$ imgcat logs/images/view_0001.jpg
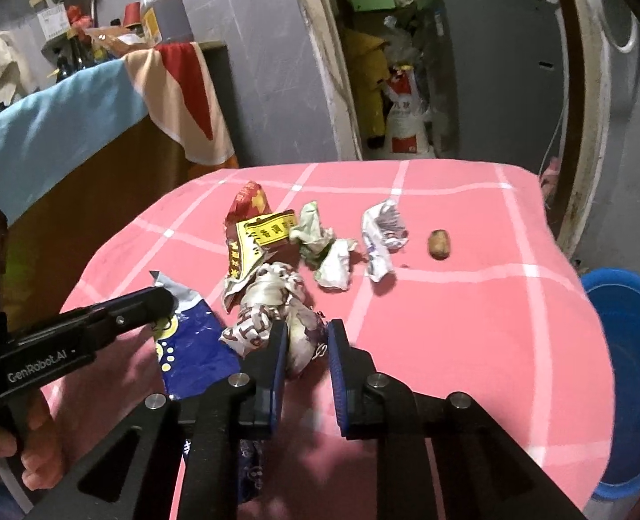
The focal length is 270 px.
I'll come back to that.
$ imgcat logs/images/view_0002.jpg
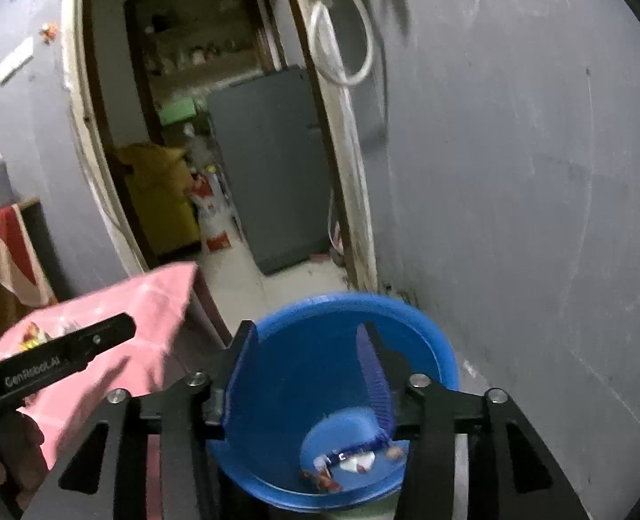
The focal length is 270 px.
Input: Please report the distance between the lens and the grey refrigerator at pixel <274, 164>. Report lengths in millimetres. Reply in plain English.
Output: I'd say 1039 millimeters.
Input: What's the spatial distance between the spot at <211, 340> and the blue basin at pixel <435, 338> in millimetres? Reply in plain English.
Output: ~360 millimeters
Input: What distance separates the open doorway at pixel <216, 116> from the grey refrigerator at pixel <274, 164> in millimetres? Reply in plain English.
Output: Around 309 millimeters.
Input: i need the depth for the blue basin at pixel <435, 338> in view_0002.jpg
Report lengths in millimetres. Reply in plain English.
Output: Close to 266 millimeters.
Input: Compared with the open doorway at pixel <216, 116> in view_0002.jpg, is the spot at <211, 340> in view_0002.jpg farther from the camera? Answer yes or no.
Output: no
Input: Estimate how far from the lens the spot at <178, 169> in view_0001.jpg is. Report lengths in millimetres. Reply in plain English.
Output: Roughly 411 millimeters.
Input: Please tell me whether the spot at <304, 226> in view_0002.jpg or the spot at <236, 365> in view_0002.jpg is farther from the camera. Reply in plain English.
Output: The spot at <304, 226> in view_0002.jpg is farther.
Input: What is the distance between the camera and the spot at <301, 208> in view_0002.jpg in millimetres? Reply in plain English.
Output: That's 1156 millimeters.
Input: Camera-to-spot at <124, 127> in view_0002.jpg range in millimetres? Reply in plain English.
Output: Approximately 1342 millimeters.
